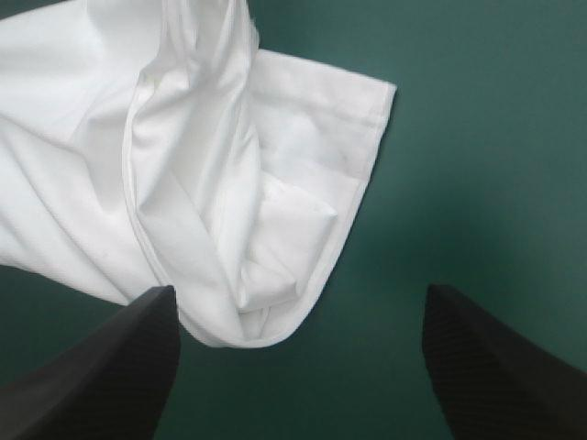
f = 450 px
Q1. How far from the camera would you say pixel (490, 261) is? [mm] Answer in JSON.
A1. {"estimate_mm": 213}

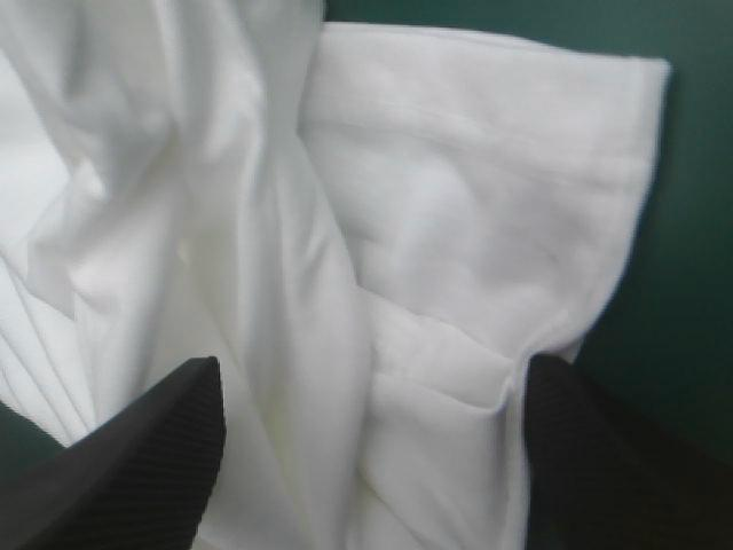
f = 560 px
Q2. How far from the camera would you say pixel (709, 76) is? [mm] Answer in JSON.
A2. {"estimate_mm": 98}

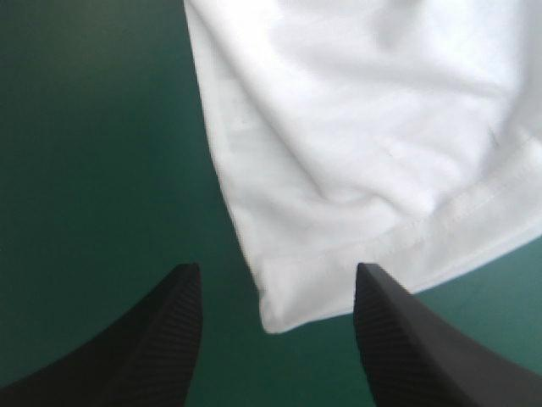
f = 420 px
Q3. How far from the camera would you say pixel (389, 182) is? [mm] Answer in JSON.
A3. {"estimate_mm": 164}

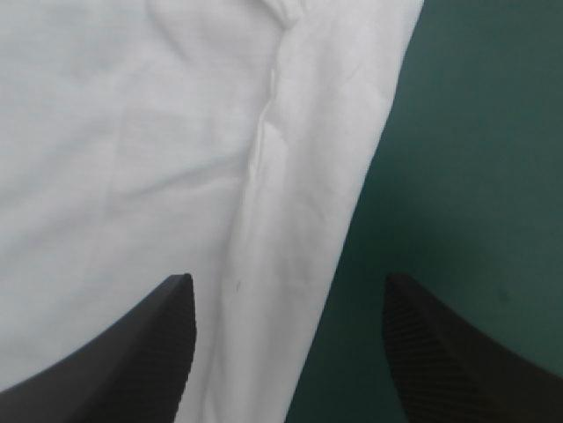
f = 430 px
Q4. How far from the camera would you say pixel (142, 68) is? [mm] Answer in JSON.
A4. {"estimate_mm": 188}

